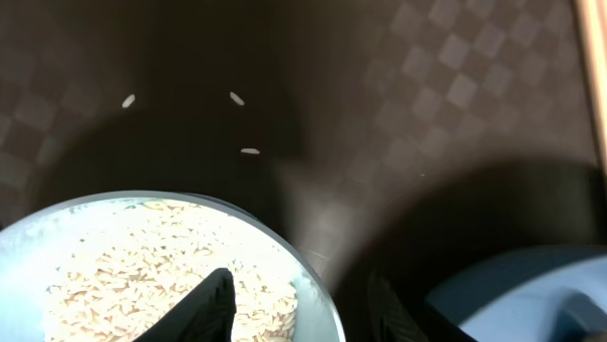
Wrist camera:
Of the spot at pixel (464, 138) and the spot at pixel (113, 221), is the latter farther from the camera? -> No
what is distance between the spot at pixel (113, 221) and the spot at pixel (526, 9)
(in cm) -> 19.1 centimetres
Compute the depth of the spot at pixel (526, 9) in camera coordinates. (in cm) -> 13.9 centimetres
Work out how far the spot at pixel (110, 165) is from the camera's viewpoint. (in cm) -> 12.6 centimetres
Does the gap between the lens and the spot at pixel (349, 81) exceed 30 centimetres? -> No
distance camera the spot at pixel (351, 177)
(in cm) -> 14.0 centimetres
